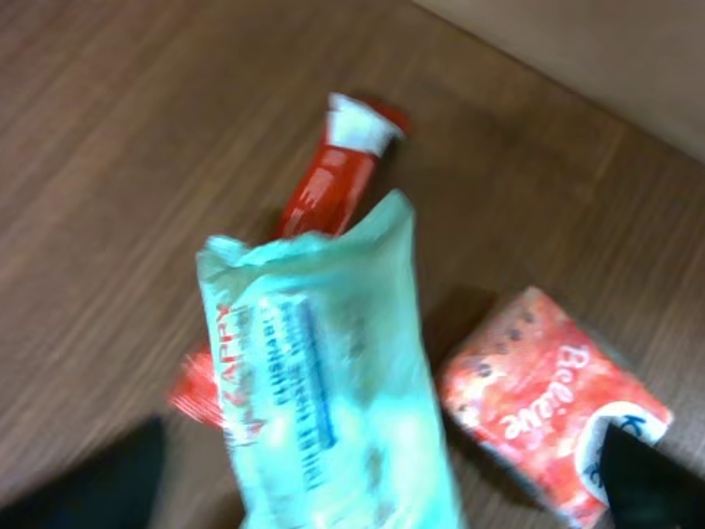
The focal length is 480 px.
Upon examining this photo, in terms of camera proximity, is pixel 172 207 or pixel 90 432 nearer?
pixel 90 432

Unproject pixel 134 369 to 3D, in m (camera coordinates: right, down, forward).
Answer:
(-0.084, 0.041, 0.190)

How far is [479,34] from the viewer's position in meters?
0.229

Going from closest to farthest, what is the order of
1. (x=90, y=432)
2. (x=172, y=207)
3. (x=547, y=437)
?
(x=547, y=437) → (x=90, y=432) → (x=172, y=207)

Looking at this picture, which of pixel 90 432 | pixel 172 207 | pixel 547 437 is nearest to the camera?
pixel 547 437

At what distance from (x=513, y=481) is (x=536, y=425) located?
5.0 cm

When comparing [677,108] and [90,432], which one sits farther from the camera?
[677,108]

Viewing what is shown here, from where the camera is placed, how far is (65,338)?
19.2cm

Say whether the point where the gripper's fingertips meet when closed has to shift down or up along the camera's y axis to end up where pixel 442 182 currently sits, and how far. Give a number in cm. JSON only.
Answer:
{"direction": "up", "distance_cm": 7.1}

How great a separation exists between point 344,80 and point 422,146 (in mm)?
48

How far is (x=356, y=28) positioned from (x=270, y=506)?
205 millimetres

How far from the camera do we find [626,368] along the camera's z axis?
0.196 metres

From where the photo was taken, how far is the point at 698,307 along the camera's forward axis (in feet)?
0.665

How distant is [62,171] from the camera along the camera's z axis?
20.6cm

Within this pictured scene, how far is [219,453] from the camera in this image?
0.606ft

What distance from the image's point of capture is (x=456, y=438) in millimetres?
188

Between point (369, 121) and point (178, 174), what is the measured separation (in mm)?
85

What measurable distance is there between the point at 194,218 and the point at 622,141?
7.87 inches

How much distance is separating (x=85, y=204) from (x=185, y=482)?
119mm

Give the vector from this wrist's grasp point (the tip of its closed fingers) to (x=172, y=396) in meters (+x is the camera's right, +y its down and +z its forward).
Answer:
(-0.075, 0.016, 0.094)

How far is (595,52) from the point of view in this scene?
204mm

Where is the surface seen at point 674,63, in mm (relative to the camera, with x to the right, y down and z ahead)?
(135, -84, 188)

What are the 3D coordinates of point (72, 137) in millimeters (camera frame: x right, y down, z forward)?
(-119, -54, 210)

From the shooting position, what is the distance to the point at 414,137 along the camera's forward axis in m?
0.216

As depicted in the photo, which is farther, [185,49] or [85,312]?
[185,49]

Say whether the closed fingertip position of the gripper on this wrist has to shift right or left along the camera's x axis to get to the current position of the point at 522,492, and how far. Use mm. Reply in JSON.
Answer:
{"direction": "right", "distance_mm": 61}

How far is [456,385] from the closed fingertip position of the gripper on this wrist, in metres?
0.068
